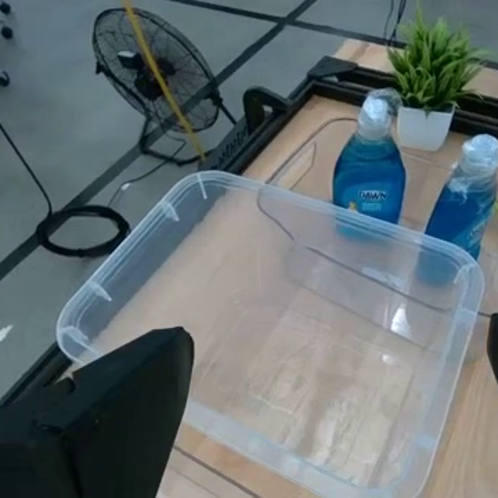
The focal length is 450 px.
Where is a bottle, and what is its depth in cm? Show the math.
Pixel: (370, 170)
Endpoints: (344, 149), (401, 163)
Apparent size = sqrt((401 - 344)**2 + (163 - 149)**2) = 59 px
Real size ~ 5.8 cm
Depth = focal length * real size / apparent size = 450 * 5.8 / 59 = 44.2 cm
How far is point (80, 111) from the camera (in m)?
2.28
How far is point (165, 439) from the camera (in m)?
0.09
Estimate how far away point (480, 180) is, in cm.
36.9
